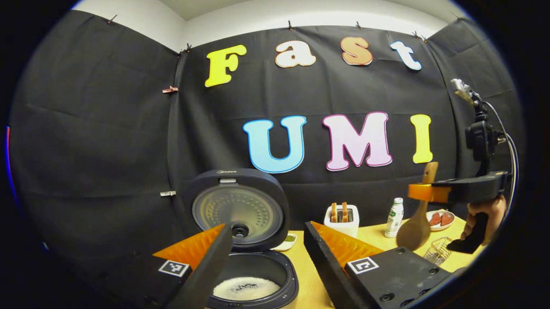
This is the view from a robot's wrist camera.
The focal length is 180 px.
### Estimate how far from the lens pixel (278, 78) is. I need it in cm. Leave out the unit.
88.0

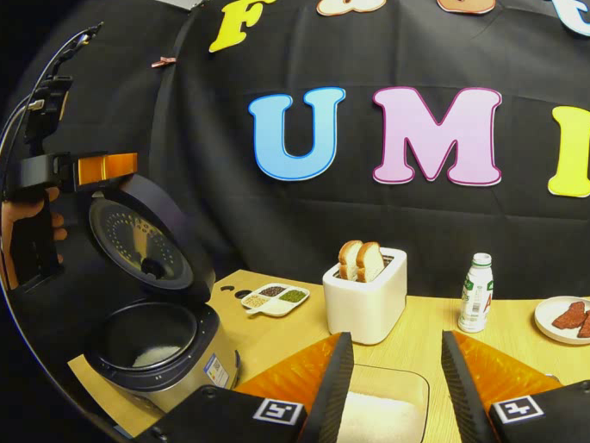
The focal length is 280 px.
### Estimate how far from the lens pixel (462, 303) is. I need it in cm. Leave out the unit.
47.4

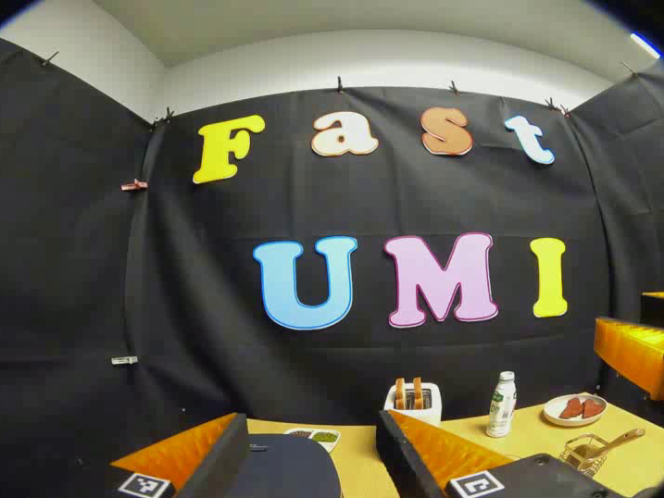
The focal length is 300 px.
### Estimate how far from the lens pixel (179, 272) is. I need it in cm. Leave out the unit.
91.5

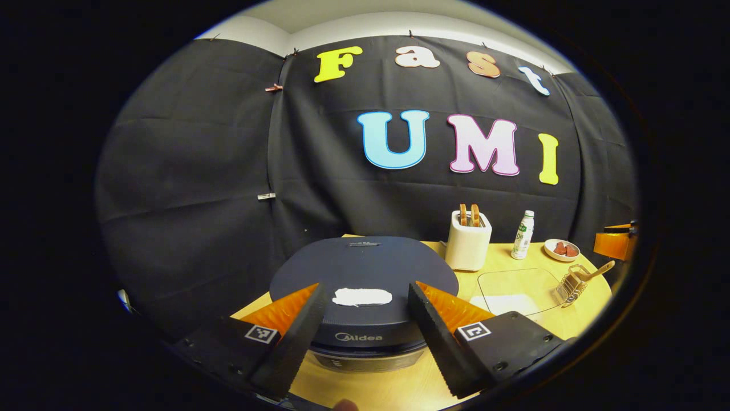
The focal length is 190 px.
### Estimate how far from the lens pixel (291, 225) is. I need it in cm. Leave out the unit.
97.0

